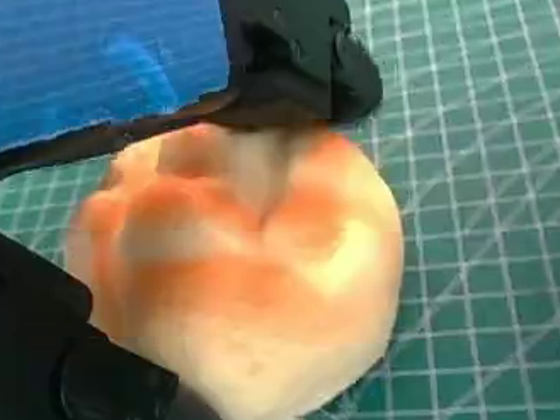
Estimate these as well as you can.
The camera sees the point at [470, 283] at a depth of 16.2 cm.
Of the point at [516, 417] and the point at [407, 53], the camera is farther from the point at [407, 53].
The image puts the point at [118, 289] at a depth of 11.6 cm.
From where the picture was taken, the point at [186, 293] is about 11.7 cm away.
The distance from the point at [407, 53] to the point at [237, 186] is 11.9 cm.
Along the camera's viewing axis, the point at [327, 342] is 12.3 cm out.
The depth of the point at [237, 186] is 13.1 cm.
